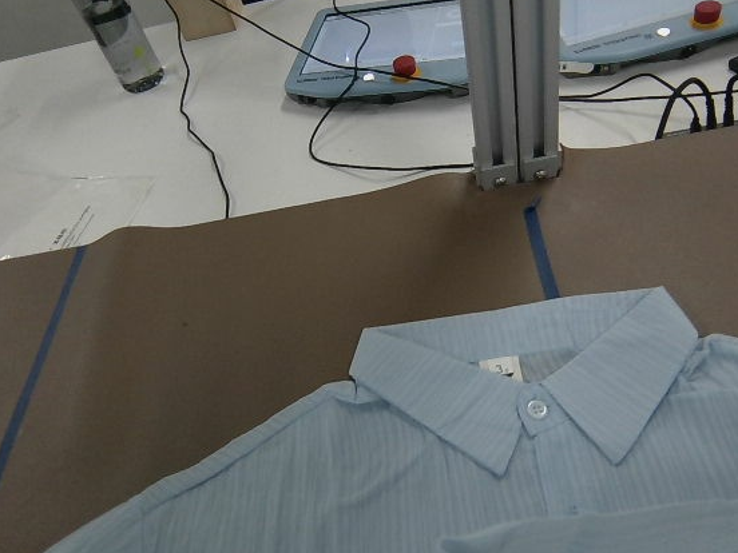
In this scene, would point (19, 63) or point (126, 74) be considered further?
point (19, 63)

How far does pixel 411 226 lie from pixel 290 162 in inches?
12.58

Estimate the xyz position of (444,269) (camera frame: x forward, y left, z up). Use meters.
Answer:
(0.465, -0.057, 0.006)

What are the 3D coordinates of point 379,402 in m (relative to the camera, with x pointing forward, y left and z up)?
(0.401, -0.007, -0.082)

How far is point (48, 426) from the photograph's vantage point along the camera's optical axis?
44.8 cm

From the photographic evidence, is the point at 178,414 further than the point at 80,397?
No

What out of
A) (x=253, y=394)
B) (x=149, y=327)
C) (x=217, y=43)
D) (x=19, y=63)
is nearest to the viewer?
(x=253, y=394)

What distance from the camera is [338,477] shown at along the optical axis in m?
0.373

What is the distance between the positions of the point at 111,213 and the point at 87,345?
33.5cm

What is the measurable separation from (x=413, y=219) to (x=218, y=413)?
8.45 inches

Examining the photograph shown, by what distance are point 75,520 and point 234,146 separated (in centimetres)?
54.1

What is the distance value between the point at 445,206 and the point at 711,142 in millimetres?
218

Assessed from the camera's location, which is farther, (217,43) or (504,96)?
(217,43)

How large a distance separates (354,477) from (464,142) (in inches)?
18.57

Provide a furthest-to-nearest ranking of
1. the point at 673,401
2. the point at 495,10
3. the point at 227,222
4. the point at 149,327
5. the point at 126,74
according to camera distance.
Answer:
the point at 126,74 → the point at 227,222 → the point at 149,327 → the point at 495,10 → the point at 673,401

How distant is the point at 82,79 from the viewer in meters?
1.052

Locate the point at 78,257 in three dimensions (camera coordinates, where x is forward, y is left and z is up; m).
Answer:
(0.570, 0.265, 0.018)

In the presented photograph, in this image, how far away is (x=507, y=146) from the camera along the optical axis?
474mm

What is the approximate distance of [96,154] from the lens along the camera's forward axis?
2.899ft

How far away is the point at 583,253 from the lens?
445 mm

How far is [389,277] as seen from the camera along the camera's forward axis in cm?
47.2

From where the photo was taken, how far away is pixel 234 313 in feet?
1.582

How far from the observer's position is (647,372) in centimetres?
36.8
